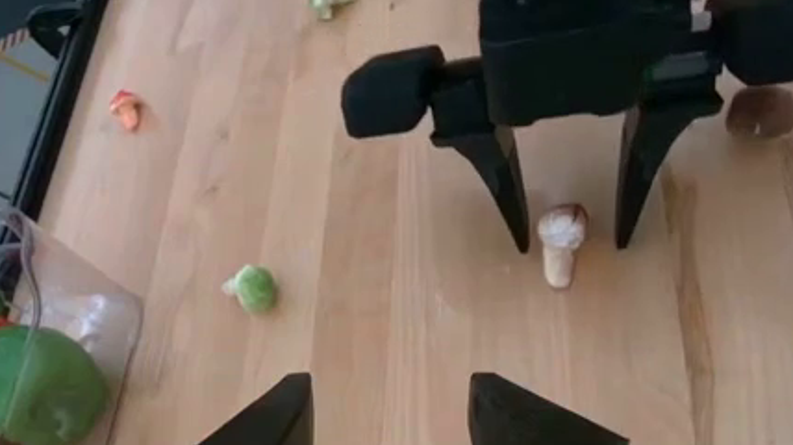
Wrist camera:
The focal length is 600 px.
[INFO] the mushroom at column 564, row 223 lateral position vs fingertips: 10 cm to the right
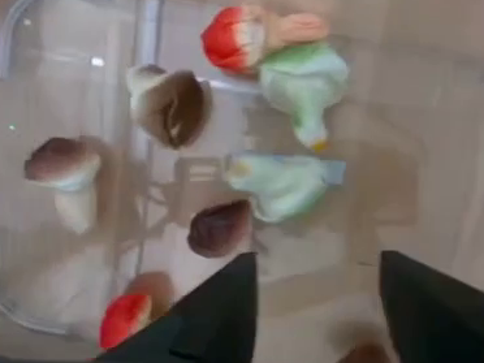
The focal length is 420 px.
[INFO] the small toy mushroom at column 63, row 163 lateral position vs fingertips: 9 cm to the left
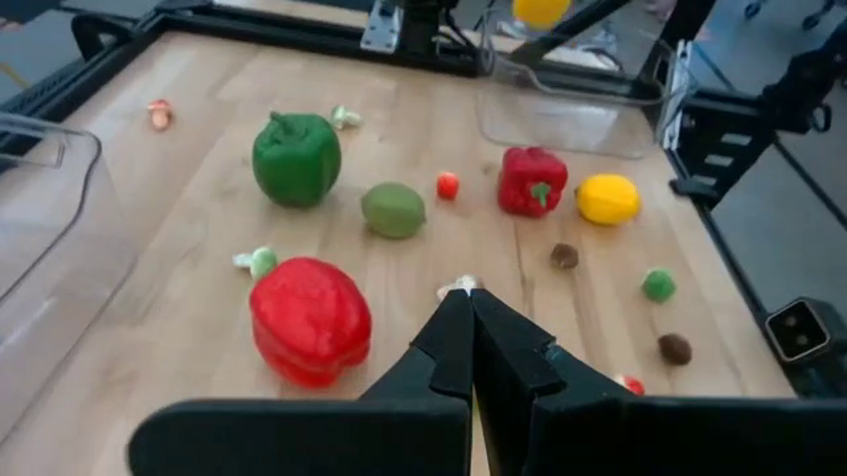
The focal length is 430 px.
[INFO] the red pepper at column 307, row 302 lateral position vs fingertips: 9 cm to the left
